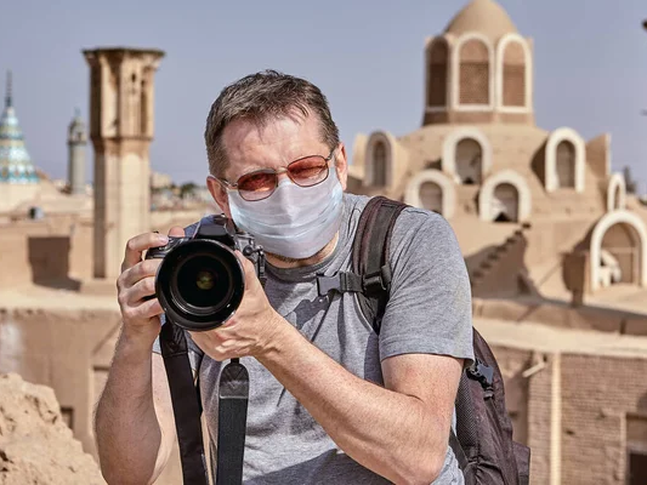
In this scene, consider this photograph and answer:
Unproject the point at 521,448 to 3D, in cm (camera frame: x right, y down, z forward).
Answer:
(47, 49, 277)

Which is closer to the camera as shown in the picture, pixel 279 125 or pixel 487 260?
pixel 279 125

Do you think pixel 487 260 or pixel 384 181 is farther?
pixel 384 181

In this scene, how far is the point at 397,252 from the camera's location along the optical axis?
2.46m

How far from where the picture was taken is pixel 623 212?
2195 cm

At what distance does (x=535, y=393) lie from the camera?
14.9m

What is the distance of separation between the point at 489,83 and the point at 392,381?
25.0m

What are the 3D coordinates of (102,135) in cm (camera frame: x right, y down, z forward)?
(-391, -190, 2075)

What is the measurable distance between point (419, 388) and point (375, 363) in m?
0.16

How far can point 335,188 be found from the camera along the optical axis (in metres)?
2.60

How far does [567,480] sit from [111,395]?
13457 millimetres

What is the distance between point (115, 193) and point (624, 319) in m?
9.39

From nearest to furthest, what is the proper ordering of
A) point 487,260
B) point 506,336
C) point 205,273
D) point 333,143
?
point 205,273 < point 333,143 < point 506,336 < point 487,260

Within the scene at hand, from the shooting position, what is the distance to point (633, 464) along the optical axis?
48.8ft

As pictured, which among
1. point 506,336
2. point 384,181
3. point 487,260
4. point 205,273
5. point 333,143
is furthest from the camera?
point 384,181

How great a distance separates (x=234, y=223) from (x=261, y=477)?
0.56 metres

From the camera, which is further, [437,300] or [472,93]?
[472,93]

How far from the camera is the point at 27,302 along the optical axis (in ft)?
62.1

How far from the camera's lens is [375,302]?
246 cm

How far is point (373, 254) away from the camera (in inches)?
97.5

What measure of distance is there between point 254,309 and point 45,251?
65.4 feet

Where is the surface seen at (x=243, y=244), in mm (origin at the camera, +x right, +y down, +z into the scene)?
(-157, 4, 2290)

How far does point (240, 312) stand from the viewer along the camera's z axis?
2161mm
